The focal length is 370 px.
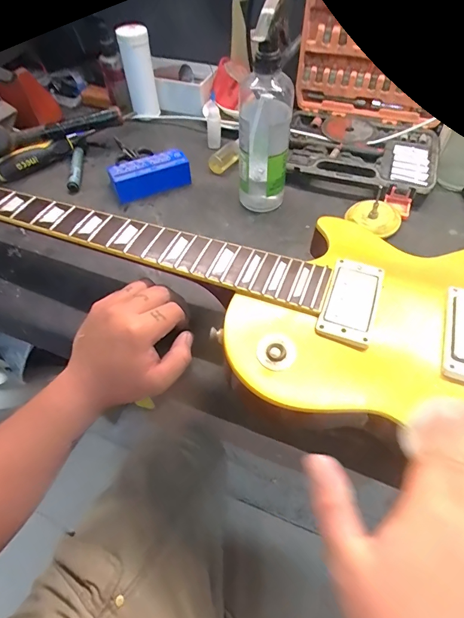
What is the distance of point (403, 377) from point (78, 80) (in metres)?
0.769

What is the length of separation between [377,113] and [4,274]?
0.636 meters

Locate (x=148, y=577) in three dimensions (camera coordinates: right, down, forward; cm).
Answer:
(-9.3, 30.1, 41.1)

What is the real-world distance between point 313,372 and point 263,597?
86.3cm

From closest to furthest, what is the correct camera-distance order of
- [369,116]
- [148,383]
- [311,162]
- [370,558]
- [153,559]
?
[370,558] → [148,383] → [153,559] → [311,162] → [369,116]

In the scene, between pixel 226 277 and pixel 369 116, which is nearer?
pixel 226 277

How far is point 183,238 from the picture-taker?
1.267 feet

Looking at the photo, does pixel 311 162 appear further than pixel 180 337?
Yes

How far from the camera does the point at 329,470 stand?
0.238 metres

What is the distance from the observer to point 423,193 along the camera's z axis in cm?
50.9

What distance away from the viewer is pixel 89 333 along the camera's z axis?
1.210 ft

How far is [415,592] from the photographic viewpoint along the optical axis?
0.191m

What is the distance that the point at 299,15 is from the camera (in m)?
0.576

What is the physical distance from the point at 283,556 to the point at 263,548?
5.1cm

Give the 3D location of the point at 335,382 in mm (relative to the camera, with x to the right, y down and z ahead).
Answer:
(84, 60, 299)

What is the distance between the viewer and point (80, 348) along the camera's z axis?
0.372 meters

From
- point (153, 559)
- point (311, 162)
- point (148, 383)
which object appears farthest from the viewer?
point (311, 162)

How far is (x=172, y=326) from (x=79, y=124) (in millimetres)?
438

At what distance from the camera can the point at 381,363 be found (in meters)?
0.304

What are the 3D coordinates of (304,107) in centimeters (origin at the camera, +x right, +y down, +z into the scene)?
(12.8, -35.8, 65.4)

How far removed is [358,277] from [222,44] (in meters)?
0.684

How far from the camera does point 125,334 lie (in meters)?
0.337

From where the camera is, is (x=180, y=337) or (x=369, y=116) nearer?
(x=180, y=337)
